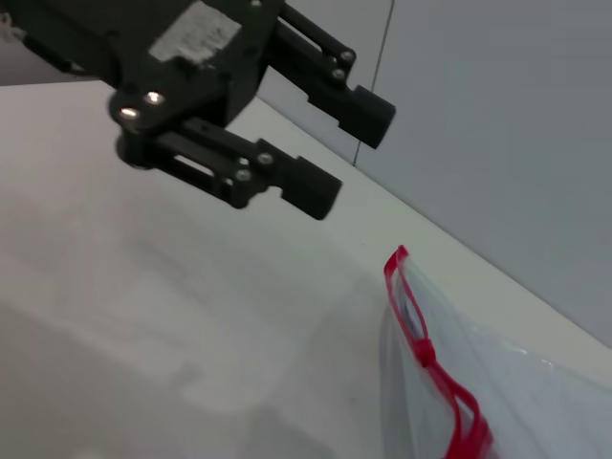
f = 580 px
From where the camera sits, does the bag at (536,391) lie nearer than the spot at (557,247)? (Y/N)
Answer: Y.
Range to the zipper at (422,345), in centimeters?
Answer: That's 39.9 cm.
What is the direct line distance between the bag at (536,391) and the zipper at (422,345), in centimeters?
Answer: That's roughly 7.9 cm.
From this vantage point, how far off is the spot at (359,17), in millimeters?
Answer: 562 mm.
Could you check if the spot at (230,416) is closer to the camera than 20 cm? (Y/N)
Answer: N.
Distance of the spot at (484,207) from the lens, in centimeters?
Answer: Its depth is about 50.0 cm.
